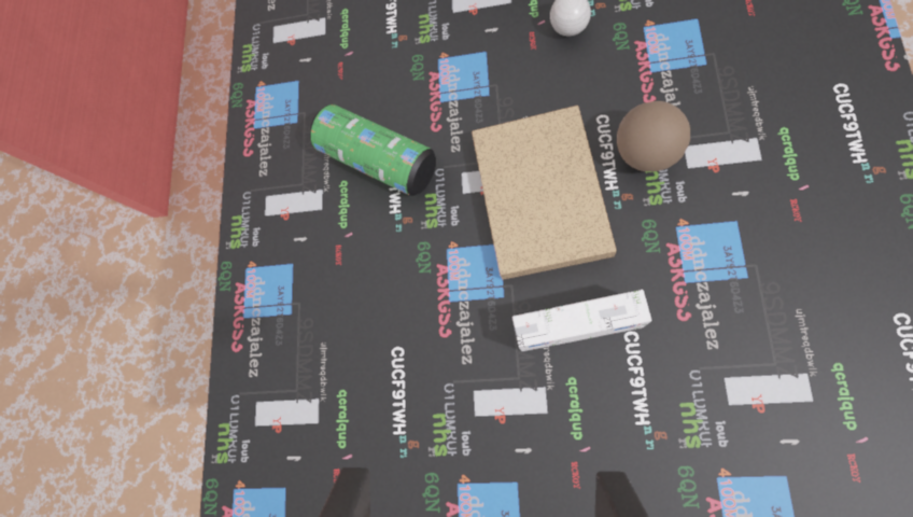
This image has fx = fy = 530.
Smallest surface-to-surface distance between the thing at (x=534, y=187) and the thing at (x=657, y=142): 26 millimeters
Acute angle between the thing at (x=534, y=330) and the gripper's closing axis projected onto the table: 11°
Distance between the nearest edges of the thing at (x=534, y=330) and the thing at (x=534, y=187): 45 millimeters
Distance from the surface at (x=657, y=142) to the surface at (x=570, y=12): 181 millimeters
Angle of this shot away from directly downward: 18°
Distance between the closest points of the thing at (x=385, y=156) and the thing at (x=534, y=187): 43 millimeters
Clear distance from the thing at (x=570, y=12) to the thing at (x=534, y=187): 89 millimeters
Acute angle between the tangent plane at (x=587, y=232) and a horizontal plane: 0°
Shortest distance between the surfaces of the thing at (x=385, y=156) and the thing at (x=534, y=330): 168 millimeters
